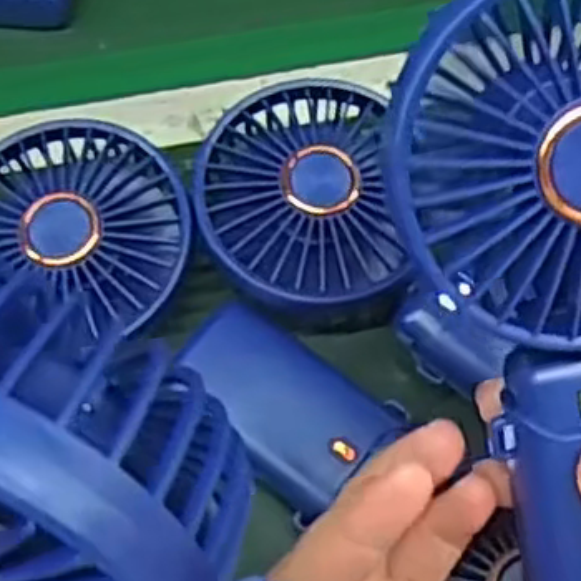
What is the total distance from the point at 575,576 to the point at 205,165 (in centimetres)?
18.9

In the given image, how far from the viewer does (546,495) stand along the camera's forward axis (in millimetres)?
258

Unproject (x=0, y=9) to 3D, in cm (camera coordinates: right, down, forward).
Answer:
(-12.6, -12.3, 45.4)

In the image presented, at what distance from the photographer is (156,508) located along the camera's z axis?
0.537 ft

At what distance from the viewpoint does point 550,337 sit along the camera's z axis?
23.7cm

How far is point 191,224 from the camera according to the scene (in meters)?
0.37

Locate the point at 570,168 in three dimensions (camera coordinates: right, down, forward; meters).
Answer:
(0.060, -0.026, 0.221)

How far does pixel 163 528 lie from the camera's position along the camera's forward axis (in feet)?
0.54

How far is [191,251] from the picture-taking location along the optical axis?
36.6 cm

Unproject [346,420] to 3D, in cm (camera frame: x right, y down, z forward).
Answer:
(1.9, 4.4, 35.8)

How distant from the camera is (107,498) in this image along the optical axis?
6.23 inches

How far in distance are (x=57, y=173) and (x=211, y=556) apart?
23.4cm

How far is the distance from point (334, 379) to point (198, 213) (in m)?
0.07

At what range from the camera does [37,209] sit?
1.203 ft

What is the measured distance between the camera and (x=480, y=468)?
0.28m
